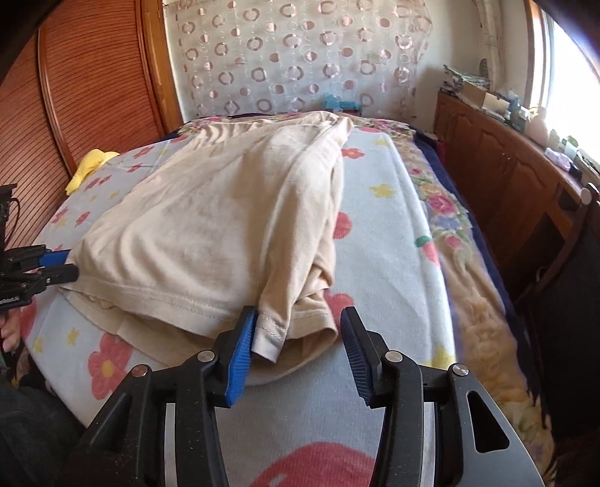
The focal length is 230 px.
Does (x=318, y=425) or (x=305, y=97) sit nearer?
(x=318, y=425)

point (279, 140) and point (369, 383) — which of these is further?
point (279, 140)

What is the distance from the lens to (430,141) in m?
0.98

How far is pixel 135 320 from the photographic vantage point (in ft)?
0.44

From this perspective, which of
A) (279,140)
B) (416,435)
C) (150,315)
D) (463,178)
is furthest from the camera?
(463,178)

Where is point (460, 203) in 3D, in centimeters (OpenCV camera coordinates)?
(56.7, -18.1, 65.3)

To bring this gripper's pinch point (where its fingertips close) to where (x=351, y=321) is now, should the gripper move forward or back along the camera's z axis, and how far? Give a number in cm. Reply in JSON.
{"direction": "back", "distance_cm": 2.6}

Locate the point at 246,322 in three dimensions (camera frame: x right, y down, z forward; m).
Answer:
(-0.024, 0.031, 0.104)

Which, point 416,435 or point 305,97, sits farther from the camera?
point 305,97

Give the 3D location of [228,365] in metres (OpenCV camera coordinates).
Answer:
(-0.025, 0.040, 0.076)

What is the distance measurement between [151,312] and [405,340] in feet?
0.51

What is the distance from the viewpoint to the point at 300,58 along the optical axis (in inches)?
54.84

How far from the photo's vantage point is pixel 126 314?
5.41 inches

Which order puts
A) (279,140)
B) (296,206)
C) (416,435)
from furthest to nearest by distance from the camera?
(279,140), (296,206), (416,435)

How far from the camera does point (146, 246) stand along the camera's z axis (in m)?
0.16

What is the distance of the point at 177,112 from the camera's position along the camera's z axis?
1.77 metres

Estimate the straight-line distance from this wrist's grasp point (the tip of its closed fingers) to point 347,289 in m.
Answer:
0.04

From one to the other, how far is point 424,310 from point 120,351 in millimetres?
205

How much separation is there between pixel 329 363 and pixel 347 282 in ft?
0.17

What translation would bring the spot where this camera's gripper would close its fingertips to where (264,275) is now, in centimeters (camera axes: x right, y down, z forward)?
(-2.1, -2.5, 0.6)

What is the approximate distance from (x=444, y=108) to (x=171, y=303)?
2129 millimetres

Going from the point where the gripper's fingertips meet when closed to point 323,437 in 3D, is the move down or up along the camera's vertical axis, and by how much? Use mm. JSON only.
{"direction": "down", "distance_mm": 52}

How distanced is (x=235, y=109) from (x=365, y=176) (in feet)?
7.03

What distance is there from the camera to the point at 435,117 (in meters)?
1.53

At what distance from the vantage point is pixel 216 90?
1662 mm

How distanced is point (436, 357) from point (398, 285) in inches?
2.07

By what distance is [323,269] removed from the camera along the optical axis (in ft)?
0.45
